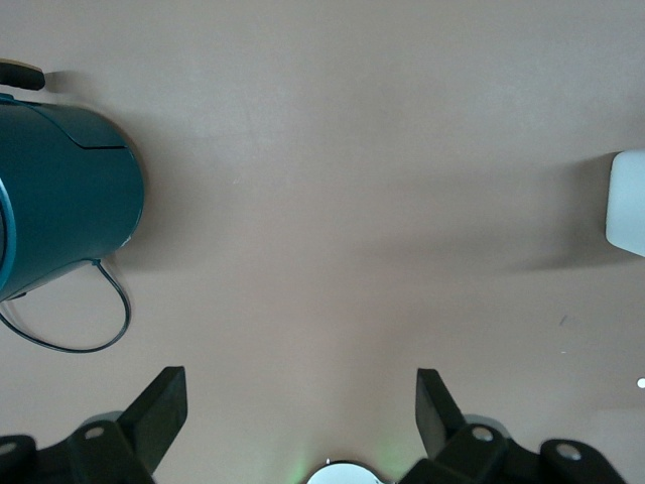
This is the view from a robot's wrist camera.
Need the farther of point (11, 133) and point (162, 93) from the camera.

point (162, 93)

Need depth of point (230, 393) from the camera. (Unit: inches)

27.0

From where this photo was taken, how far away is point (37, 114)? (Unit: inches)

17.4

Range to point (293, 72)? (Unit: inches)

21.7

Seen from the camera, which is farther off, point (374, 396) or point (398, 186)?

point (374, 396)

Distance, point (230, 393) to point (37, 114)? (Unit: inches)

19.8

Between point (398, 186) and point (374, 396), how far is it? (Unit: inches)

14.4

